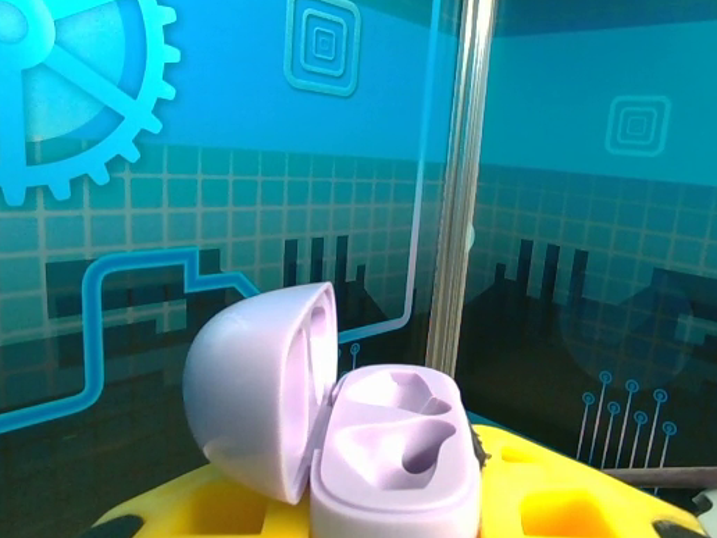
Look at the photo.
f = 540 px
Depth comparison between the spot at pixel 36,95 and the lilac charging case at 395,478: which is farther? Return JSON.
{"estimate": "spot at pixel 36,95"}

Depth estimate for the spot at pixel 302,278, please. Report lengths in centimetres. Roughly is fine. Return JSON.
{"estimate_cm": 70}

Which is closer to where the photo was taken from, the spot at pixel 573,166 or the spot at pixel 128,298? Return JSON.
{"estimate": "spot at pixel 128,298"}

